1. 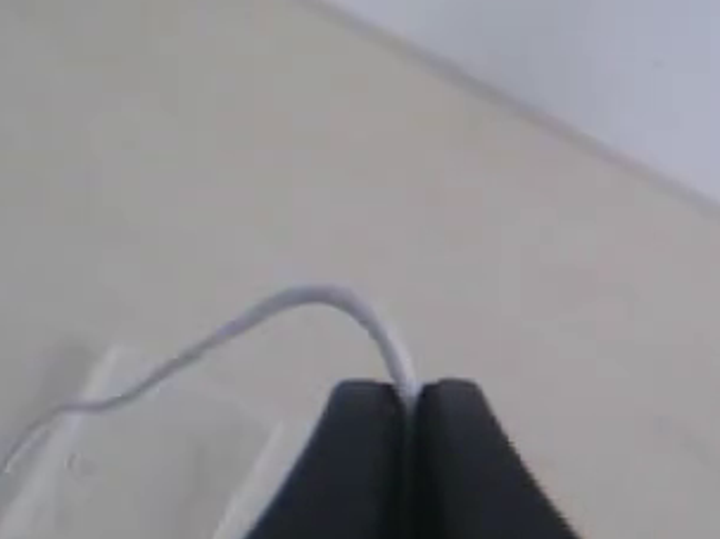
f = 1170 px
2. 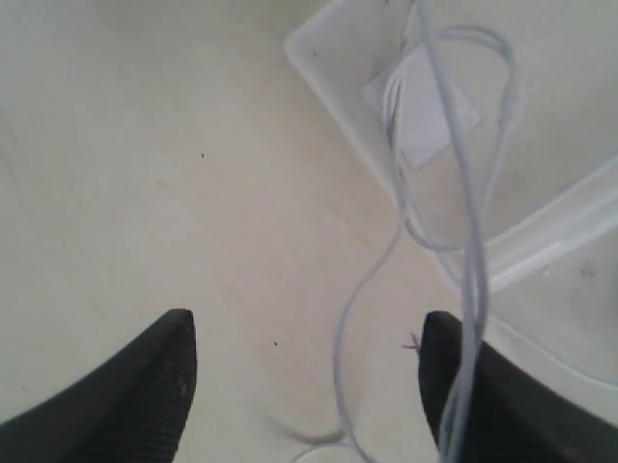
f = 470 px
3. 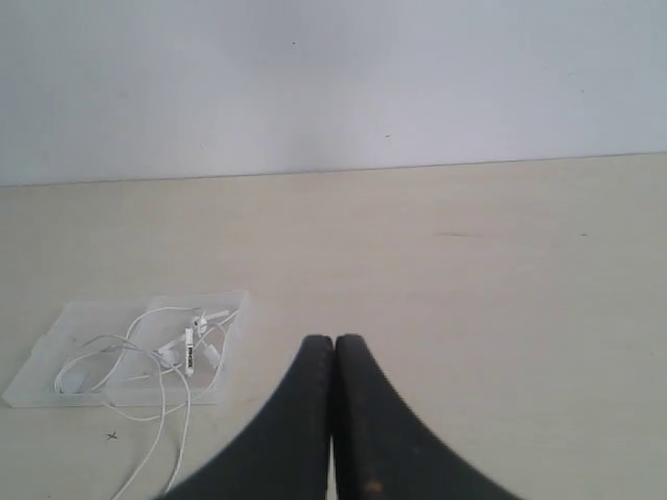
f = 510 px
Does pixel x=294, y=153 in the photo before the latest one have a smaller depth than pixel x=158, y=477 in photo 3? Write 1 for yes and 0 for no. 1
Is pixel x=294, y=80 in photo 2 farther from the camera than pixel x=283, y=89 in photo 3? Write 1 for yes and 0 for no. 0
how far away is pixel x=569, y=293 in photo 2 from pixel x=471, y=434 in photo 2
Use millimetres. Approximately 73 mm
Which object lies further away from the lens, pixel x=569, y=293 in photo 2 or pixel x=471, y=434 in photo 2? Pixel x=569, y=293 in photo 2
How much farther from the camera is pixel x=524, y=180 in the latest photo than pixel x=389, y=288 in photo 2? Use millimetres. 408 mm
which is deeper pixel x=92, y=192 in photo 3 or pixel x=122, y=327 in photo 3 Pixel x=92, y=192 in photo 3
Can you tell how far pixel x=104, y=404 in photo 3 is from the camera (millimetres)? Approximately 415 mm
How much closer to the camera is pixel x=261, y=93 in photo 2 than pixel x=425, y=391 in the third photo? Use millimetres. 207 mm
